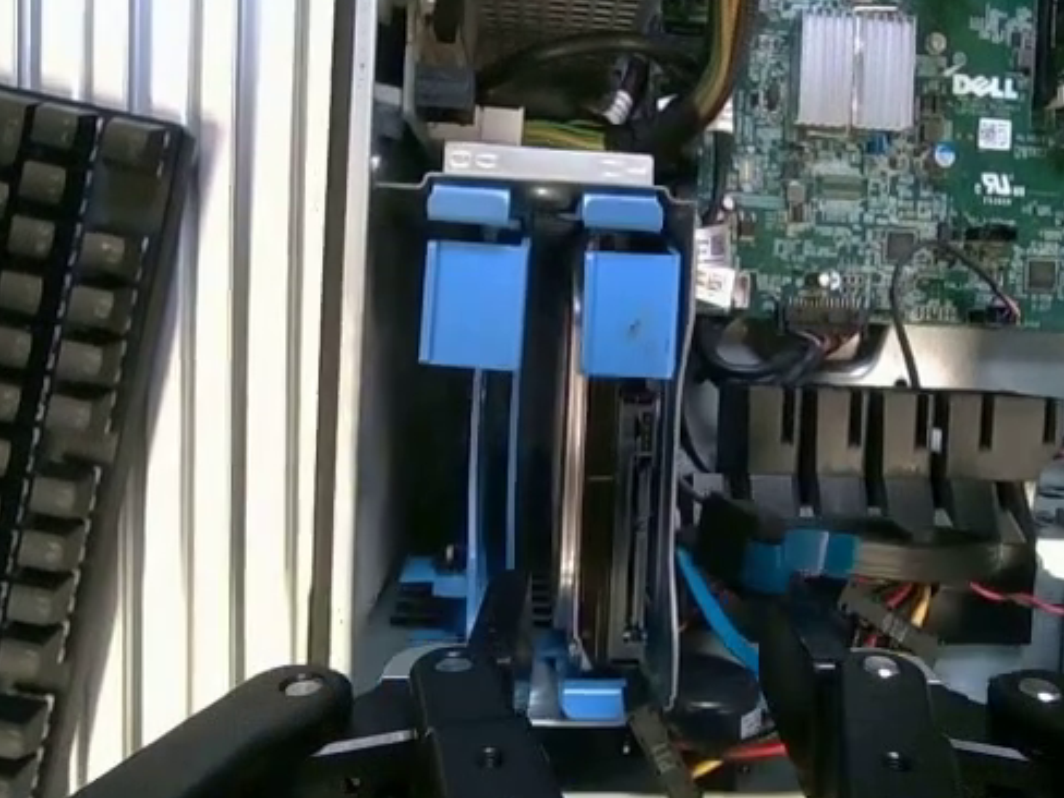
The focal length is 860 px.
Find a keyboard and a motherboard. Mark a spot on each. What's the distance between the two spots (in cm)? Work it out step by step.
Keyboard: at (29, 203), depth ≈ 29.4 cm
Motherboard: at (1008, 118), depth ≈ 33.3 cm
Offset across the image ≈ 36.0 cm
Depth offset = 33.3 − 29.4 = 3.9 cm
Distance = √(offset across the image² + depth offset²) = √(36.0² + 3.9²) = 36.2 cm
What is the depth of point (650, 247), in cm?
19.2
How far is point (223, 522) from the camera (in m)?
0.34
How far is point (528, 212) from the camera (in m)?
0.20
